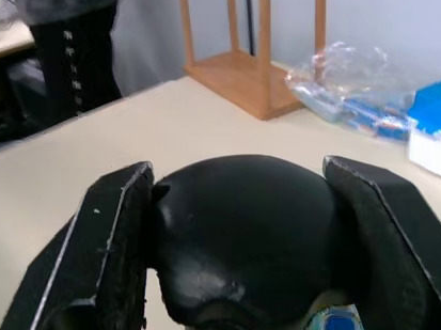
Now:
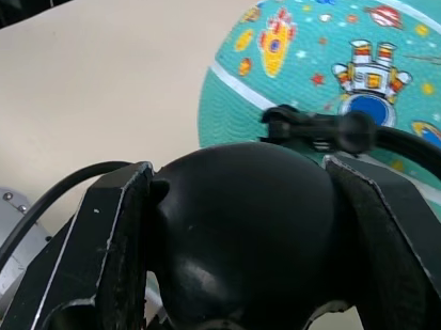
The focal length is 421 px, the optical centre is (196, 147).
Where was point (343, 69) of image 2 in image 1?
hidden
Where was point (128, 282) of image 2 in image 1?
on the gripper
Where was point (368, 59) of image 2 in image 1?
hidden
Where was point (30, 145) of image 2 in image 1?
hidden
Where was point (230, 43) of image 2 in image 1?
hidden
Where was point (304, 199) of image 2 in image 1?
on the gripper
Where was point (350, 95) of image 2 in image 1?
hidden
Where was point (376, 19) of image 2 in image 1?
hidden
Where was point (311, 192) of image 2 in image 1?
on the gripper
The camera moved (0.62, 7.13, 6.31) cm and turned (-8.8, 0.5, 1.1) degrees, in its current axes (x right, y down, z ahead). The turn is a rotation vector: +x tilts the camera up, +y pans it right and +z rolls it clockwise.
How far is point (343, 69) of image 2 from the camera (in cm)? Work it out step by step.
Same point in image 1: hidden, so can't triangulate
Depth ≈ 18.4 cm
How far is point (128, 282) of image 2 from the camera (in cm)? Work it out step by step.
Same point in image 1: it moves with the camera, so can't triangulate
Depth ≈ 7.2 cm
